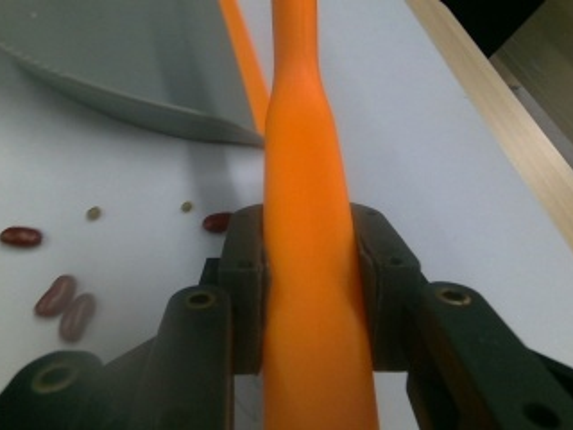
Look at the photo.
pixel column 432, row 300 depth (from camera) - 6.9 cm
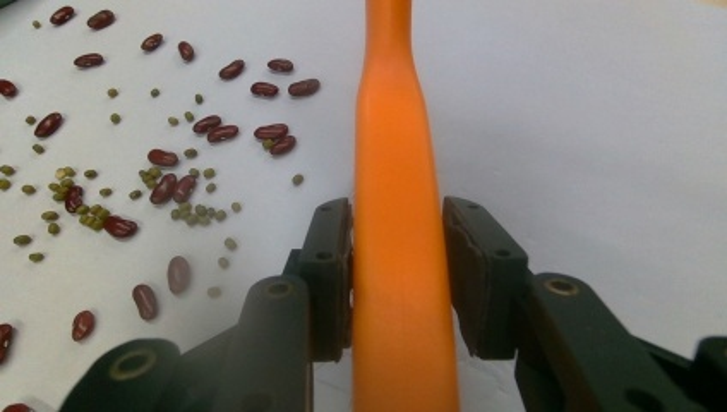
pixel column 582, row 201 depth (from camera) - 16.9 cm
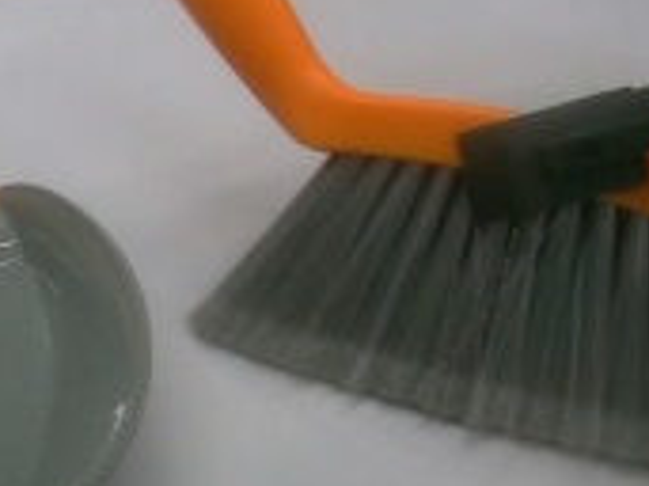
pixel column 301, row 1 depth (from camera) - 46.8 cm
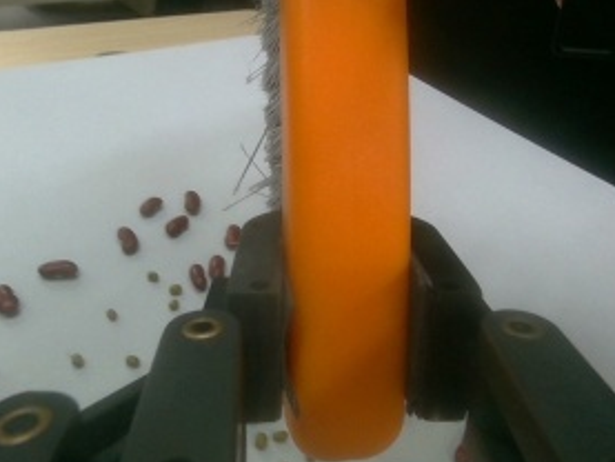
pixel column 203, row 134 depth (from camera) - 32.6 cm
